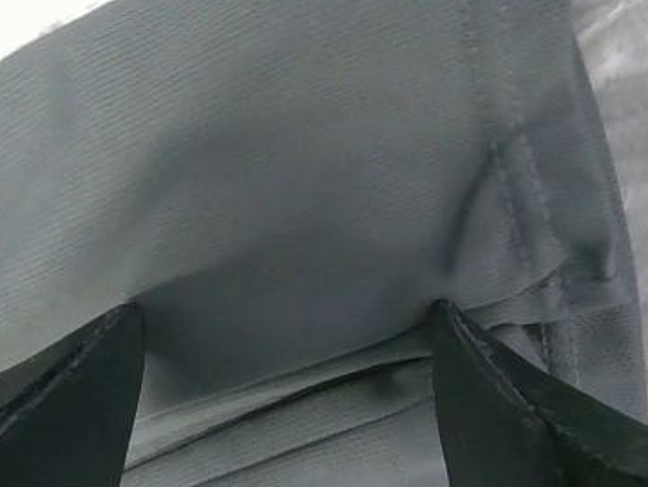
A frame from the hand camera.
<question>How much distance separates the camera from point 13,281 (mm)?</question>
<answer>148</answer>
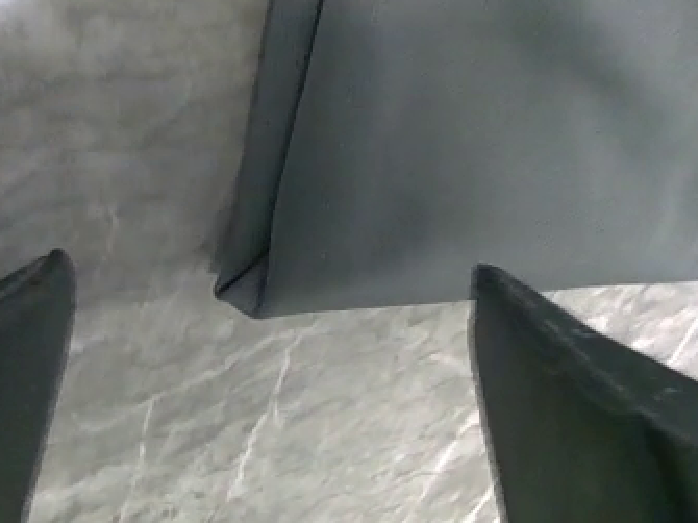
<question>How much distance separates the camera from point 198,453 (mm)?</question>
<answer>200</answer>
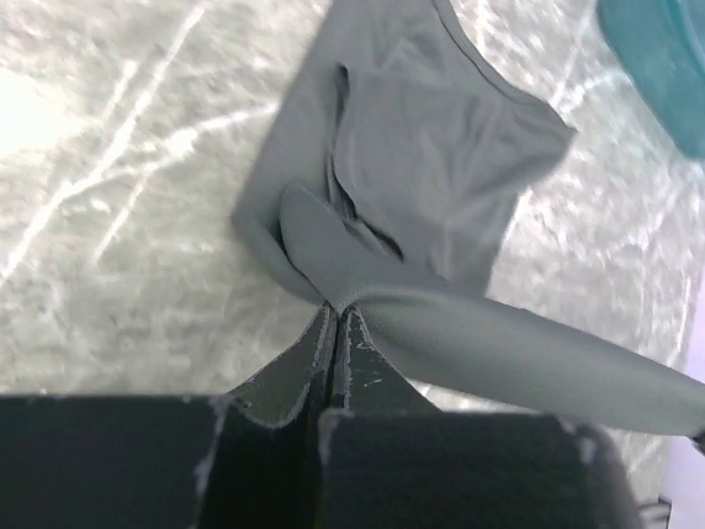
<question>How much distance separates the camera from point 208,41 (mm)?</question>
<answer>269</answer>
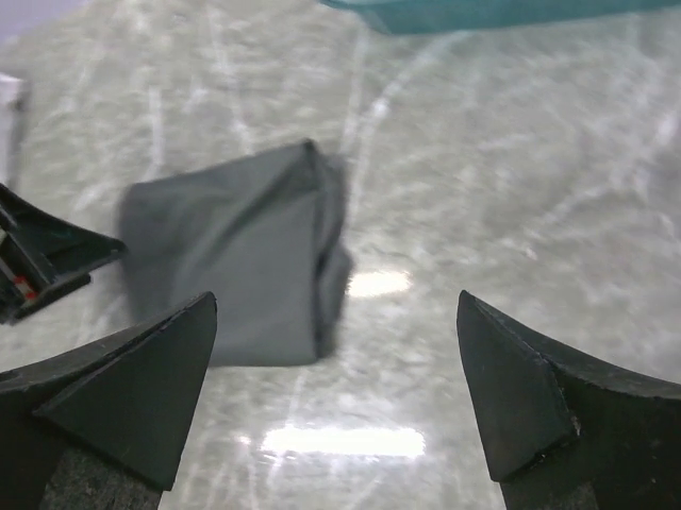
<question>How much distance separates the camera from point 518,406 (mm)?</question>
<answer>94</answer>
